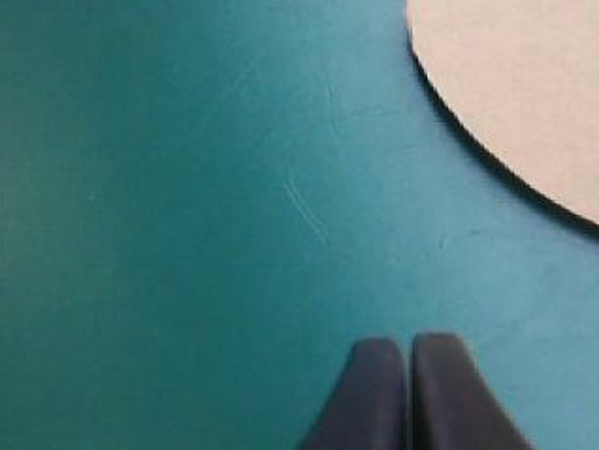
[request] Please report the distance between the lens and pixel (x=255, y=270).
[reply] 0.248 m.
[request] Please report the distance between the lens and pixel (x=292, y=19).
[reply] 0.270 m.
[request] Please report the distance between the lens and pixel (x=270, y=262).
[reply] 0.247 m.
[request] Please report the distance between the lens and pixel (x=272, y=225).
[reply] 0.251 m.
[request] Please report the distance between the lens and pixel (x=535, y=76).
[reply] 0.250 m.
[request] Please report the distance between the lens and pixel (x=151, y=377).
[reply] 0.244 m.
